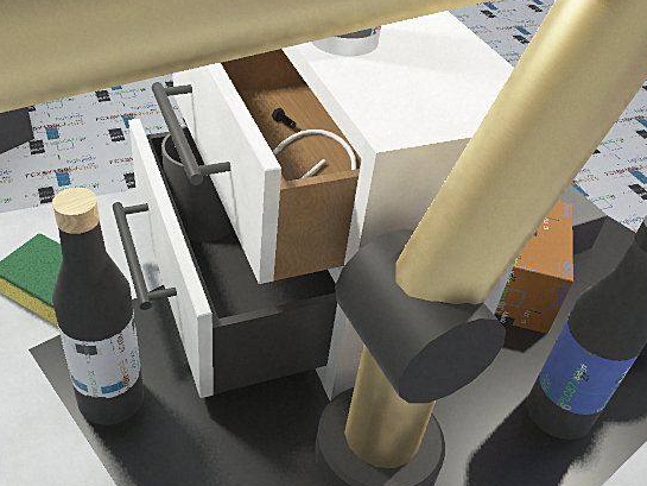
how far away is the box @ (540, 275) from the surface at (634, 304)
Roughly 6.0 inches in a straight line.
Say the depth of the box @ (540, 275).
Depth: 27.2 inches.
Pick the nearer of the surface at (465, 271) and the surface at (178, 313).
It looks like the surface at (465, 271) is nearer.
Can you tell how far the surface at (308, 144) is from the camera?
Roughly 27.0 inches from the viewpoint.
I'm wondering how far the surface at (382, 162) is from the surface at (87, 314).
Approximately 9.6 inches.
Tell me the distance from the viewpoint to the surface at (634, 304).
That's 21.3 inches.
